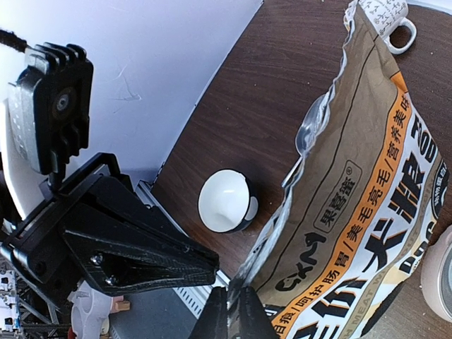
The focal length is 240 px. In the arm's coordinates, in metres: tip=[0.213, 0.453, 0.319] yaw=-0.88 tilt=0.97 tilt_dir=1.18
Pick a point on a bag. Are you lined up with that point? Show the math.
Bag: pixel (347, 234)
Spot straight below the gripper: (235, 296)
Gap right in the picture ≈ 0.041 m
Gap up in the picture ≈ 0.026 m
Picture right, in the arm's axes = (cos(yaw), sin(yaw)) = (cos(-0.88), sin(-0.88)) = (0.637, -0.771)
Picture up, in the arm's axes = (-sin(yaw), cos(yaw)) = (0.771, 0.637)
Move = gap right × picture right + gap up × picture up = 0.041 × (0.637, -0.771) + 0.026 × (0.771, 0.637) = (0.046, -0.015) m
Target = tip + move = (0.213, 0.453) + (0.046, -0.015) = (0.259, 0.438) m
Length of the move = √(0.046² + (-0.015)²) = 0.048 m
Lined up (within 0.02 m)? 0.048 ≥ 0.02, so no
